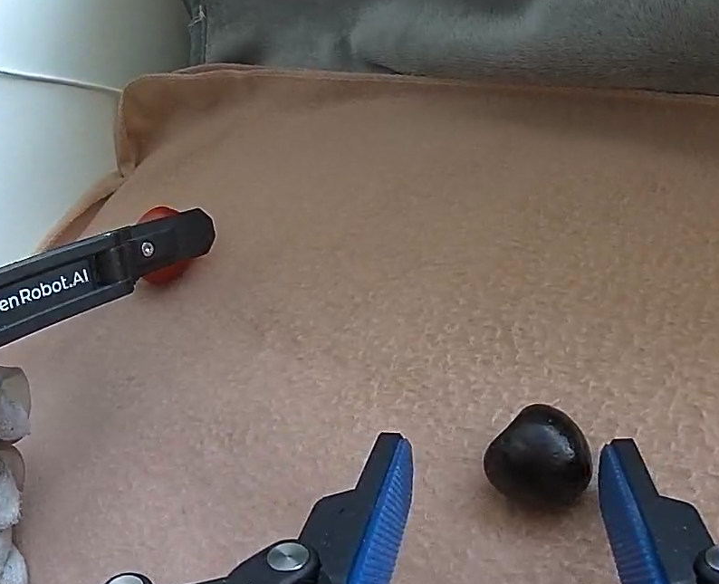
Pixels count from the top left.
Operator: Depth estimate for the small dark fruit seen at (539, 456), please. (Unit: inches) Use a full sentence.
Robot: From the viewpoint of this photo, the small dark fruit seen at (539, 456) is 4.6 inches away.
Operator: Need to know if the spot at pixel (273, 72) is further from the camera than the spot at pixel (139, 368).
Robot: yes
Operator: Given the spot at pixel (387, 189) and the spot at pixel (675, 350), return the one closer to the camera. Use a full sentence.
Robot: Of the spot at pixel (387, 189) and the spot at pixel (675, 350), the one in front from the camera's view is the spot at pixel (675, 350).
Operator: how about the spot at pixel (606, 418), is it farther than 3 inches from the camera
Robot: yes
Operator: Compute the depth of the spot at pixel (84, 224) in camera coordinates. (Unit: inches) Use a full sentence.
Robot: By my estimate, the spot at pixel (84, 224) is 12.6 inches from the camera.
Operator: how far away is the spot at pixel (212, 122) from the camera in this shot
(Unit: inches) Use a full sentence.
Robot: The scene depth at the spot at pixel (212, 122) is 12.2 inches.
